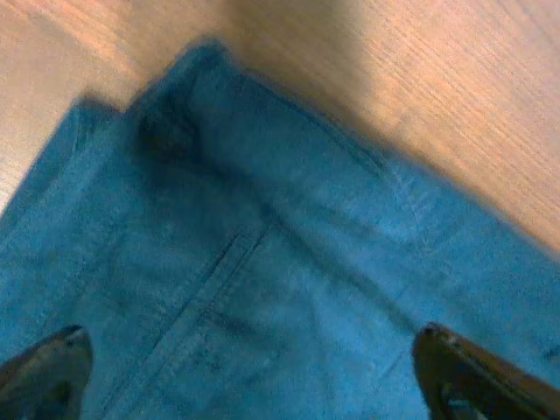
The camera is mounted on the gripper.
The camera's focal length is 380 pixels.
Question: In this picture, how far from the camera is pixel (x=301, y=338)?
Answer: 26.8 centimeters.

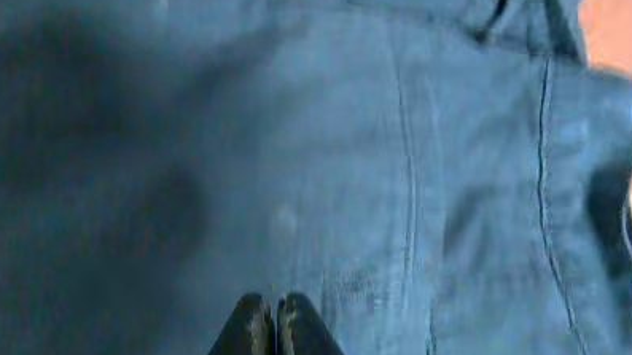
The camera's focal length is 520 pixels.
Question: In this picture, how far from the camera is pixel (x=483, y=354)?
Answer: 21.5 centimeters.

